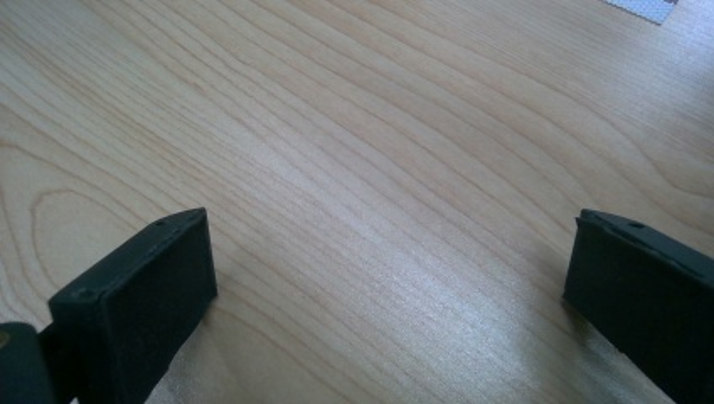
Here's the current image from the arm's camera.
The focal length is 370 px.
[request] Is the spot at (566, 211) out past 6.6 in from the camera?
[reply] nope
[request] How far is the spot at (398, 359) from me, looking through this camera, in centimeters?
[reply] about 9.1 cm
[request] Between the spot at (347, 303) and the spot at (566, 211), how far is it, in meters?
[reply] about 0.070 m
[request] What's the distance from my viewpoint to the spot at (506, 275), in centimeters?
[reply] about 10.0 cm
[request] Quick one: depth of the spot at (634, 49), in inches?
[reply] about 5.4 in
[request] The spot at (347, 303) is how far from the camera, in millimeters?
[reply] about 96 mm
